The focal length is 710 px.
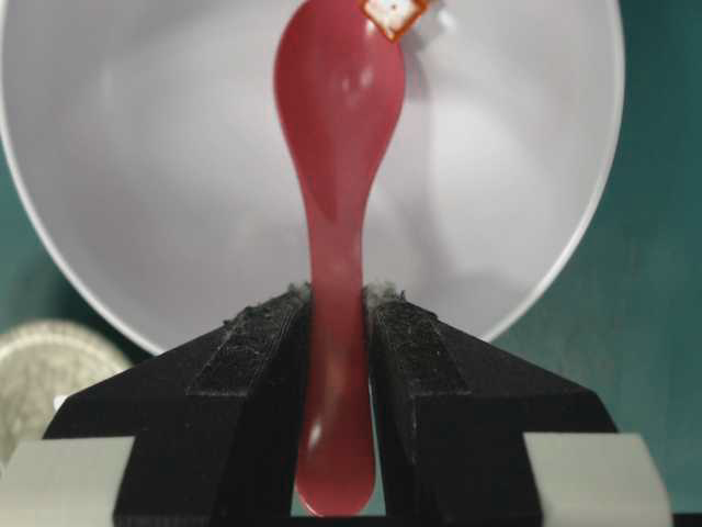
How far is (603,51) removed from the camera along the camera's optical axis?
178 millimetres

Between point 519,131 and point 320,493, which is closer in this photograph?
point 320,493

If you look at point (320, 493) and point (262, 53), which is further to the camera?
point (262, 53)

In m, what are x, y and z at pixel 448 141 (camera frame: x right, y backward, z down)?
(0.032, -0.225, -0.042)

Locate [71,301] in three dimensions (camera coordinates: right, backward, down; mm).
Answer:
(-102, -265, 10)

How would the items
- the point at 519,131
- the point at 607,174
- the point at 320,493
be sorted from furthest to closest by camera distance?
the point at 519,131, the point at 607,174, the point at 320,493

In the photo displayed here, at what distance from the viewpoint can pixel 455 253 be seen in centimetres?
21.5

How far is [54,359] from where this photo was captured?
26.0cm

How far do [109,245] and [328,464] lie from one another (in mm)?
89

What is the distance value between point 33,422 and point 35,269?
0.06 m

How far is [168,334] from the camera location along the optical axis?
198 mm

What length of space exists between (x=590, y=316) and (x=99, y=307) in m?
0.17

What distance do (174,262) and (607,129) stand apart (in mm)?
125

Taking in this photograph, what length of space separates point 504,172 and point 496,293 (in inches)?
1.52

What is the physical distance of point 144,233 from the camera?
0.679 ft

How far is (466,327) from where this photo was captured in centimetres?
19.6

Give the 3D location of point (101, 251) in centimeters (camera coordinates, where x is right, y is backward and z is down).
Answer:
(-6.7, -19.6, -0.6)

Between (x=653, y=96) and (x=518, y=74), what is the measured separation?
5.6cm

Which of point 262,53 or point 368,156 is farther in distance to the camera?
point 262,53

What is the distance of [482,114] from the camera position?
0.22m

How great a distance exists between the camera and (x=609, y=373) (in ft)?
0.86

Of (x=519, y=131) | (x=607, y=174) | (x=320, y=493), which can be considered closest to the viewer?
(x=320, y=493)

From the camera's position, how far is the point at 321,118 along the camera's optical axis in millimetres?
170
